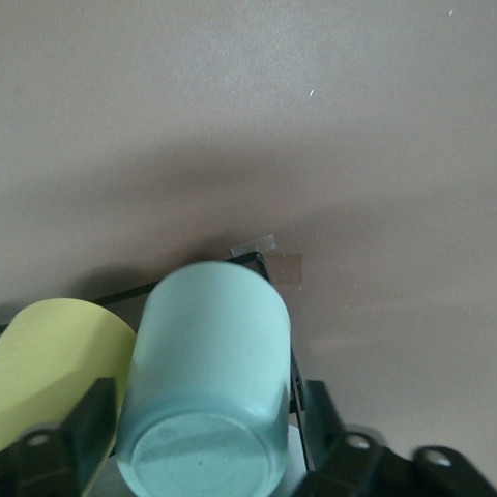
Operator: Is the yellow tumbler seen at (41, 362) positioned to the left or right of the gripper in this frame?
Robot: left
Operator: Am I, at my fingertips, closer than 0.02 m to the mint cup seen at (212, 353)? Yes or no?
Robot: no
